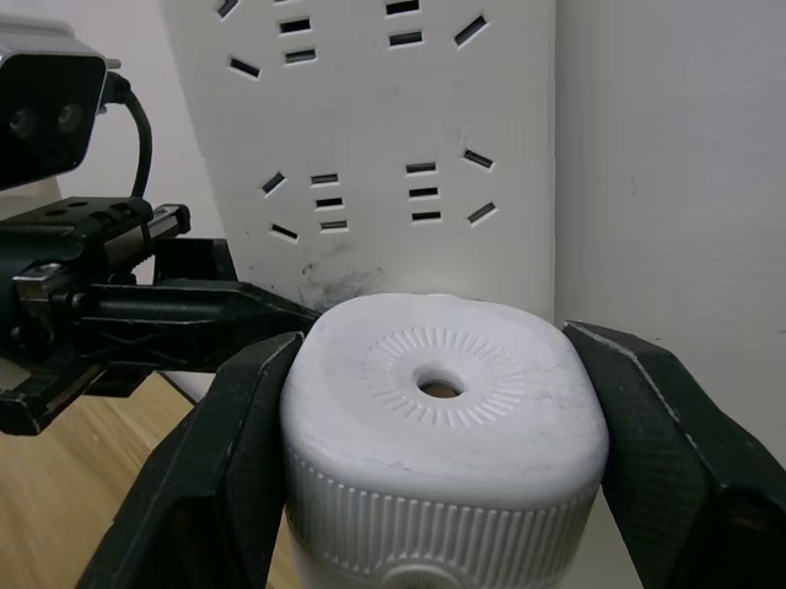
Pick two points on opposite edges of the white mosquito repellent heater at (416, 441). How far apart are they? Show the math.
Actual size ≈ 5.1 cm
Endpoints: (284, 441), (608, 441)
Size in pixels = 608 − 284 = 324 px
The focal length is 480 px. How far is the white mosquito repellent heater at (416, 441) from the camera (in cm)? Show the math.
Distance = focal length × actual size ÷ size in pixels = 480 × 5.1 ÷ 324 = 7.6 cm
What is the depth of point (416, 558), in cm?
6.8
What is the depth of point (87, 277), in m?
0.129
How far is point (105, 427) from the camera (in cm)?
45.9
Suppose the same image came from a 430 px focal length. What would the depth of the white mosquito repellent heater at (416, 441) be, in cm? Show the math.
Distance = focal length × actual size ÷ size in pixels = 430 × 5.1 ÷ 324 = 6.8 cm
